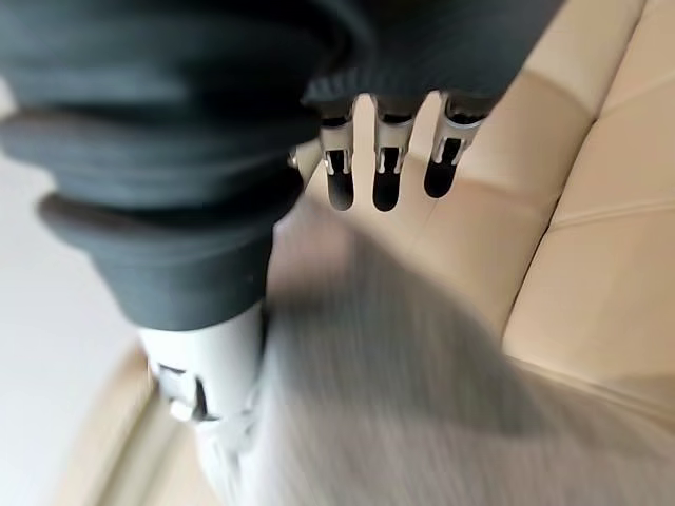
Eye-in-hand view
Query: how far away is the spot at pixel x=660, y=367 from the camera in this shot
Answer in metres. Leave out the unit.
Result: 0.315
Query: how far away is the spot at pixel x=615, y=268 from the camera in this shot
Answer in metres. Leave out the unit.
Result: 0.397
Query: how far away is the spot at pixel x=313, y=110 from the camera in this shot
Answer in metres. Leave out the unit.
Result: 0.074
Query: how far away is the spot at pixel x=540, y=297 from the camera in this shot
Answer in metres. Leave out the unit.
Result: 0.470
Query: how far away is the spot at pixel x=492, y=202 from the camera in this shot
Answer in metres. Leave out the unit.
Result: 0.499
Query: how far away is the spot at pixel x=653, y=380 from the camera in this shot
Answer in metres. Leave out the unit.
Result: 0.316
